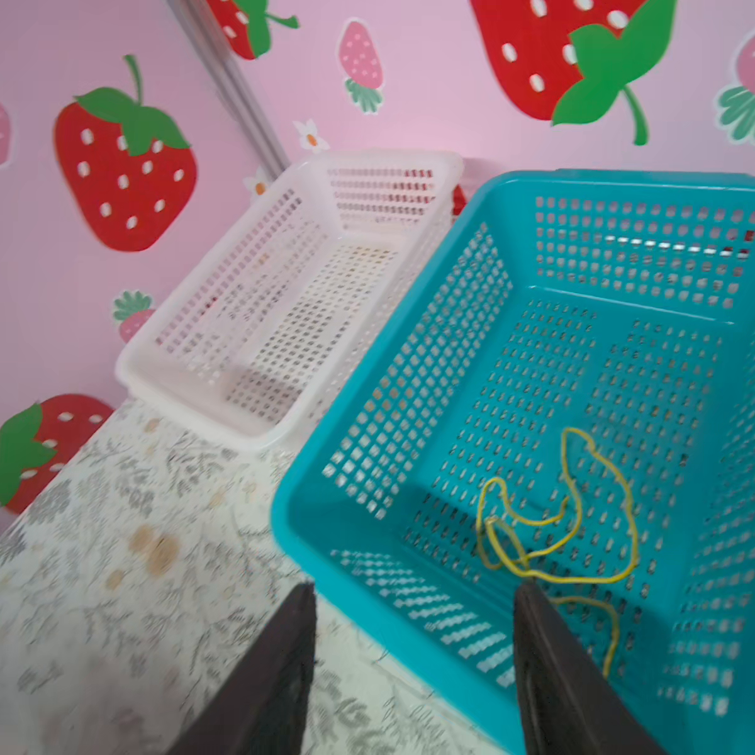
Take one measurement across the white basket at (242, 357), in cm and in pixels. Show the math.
True span: about 35.0 cm
Edge pixels: (188, 426), (395, 150)
Span in pixels = sqrt((395 - 188)^2 + (426 - 150)^2) = 345 px
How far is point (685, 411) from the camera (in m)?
0.320
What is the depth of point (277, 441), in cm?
30.5
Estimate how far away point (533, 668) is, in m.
0.078
